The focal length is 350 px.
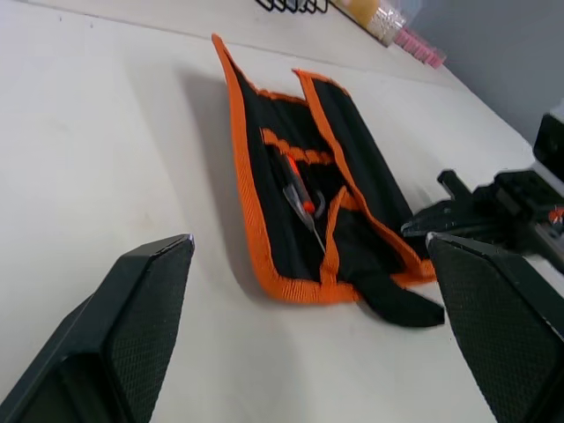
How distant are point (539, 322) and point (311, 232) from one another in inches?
5.10

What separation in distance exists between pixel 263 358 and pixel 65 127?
0.448ft

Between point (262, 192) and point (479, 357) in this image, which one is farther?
point (262, 192)

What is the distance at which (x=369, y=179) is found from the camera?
0.240 metres

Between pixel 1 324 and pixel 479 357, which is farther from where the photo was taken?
pixel 1 324

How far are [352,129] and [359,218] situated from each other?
80mm

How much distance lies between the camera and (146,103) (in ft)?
0.653

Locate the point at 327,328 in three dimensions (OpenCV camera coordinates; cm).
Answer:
(2.1, 5.4, 16.0)

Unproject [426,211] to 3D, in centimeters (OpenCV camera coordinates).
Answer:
(9.8, 0.0, 23.5)

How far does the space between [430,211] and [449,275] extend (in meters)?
0.155

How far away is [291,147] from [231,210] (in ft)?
0.226

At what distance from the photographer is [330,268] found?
175 mm

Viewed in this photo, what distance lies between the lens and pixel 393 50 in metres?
0.638

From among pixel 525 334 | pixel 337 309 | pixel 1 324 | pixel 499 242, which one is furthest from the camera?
pixel 499 242

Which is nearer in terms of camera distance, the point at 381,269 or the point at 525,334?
the point at 525,334

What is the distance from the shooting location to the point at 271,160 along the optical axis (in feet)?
0.666

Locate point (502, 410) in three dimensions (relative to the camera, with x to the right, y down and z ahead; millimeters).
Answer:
(45, 40, 69)

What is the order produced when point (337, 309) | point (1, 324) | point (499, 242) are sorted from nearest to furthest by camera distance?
point (1, 324), point (337, 309), point (499, 242)

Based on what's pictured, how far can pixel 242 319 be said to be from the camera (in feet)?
0.462

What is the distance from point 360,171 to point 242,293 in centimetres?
13.0

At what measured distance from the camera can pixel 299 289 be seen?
0.516 ft

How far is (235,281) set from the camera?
15.0 centimetres

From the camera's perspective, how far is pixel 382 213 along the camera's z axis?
0.226m
